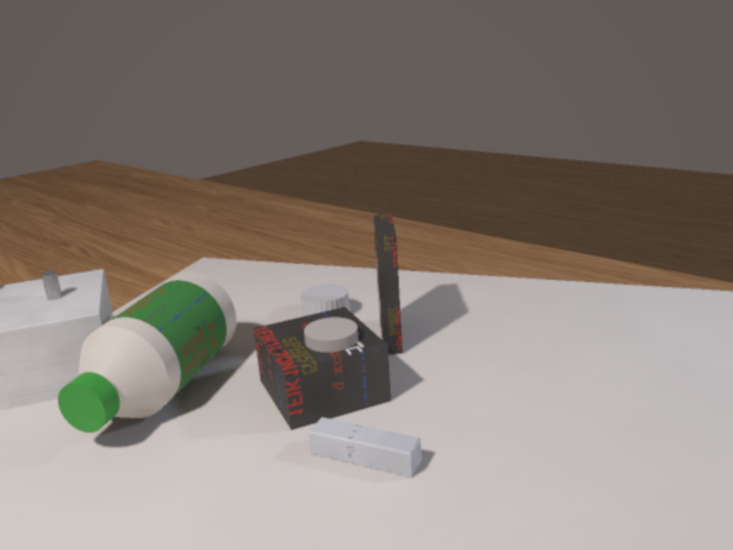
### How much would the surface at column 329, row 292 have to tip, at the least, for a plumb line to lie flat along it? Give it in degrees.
90°.

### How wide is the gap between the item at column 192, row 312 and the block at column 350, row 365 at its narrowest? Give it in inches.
1.1 inches.

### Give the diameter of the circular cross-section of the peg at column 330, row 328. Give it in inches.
1.2 inches.

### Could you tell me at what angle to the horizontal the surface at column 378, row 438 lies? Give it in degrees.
1°.

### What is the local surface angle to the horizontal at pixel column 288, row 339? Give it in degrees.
0°.

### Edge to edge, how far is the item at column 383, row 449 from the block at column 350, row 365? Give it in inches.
0.7 inches.

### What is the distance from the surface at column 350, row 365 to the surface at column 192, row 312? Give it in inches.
4.3 inches.

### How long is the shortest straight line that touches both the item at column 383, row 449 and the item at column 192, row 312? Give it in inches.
3.6 inches.

